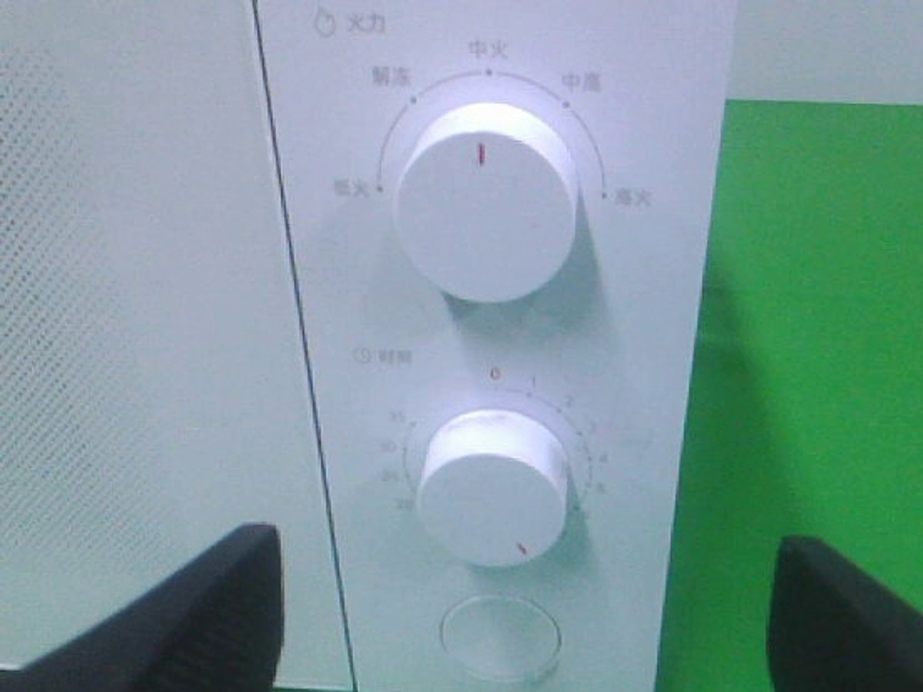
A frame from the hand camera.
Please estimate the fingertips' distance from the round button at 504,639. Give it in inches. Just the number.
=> 5.3
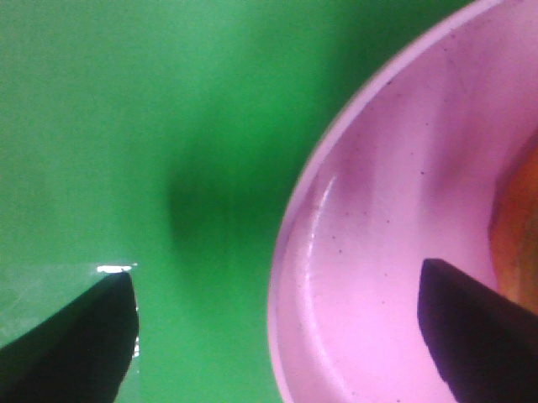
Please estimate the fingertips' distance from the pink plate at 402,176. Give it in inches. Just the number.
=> 2.3
